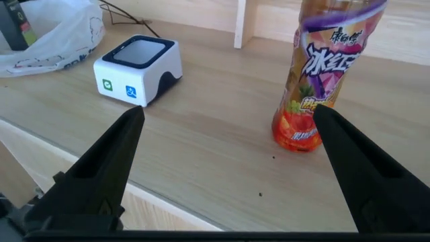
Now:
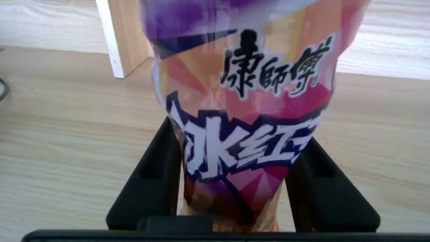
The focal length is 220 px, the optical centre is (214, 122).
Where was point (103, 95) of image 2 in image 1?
[231, 58]
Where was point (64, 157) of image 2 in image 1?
[222, 87]
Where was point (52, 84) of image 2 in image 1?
[194, 47]
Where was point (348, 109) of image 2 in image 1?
[412, 90]
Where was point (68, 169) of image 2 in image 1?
[227, 92]
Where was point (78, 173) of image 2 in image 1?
[233, 95]
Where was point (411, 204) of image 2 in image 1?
out of view
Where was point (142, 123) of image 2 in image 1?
[262, 77]
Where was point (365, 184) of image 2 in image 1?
[409, 129]
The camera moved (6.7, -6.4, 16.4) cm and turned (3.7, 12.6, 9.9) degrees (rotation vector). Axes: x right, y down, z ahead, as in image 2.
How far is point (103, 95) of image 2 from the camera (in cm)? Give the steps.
In image 1: (231, 58)
Lens distortion: small
With the camera's turn undone = (231, 58) rotated by (-3.7, -12.6, -9.9) degrees = (173, 75)
Disparity in x = 173 - 103 = 70 px
Pixels from centre = 173 - 214 = -41 px
Depth = (focal length * move right - pixels from centre * move ahead) / disparity = (220 * 6.7 - (-41) * 16.4) / 70 = (1474 - (-672.4)) / 70 = 2146.4 / 70 = 30.7 cm
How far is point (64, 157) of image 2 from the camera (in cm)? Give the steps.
In image 1: (222, 87)
Lens distortion: small
With the camera's turn undone = (222, 87) rotated by (-3.7, -12.6, -9.9) degrees = (168, 104)
Disparity in x = 168 - 64 = 104 px
Pixels from centre = 168 - 214 = -46 px
Depth = (focal length * move right - pixels from centre * move ahead) / disparity = (220 * 6.7 - (-46) * 16.4) / 104 = (1474 - (-754.4)) / 104 = 2228.4 / 104 = 21.4 cm
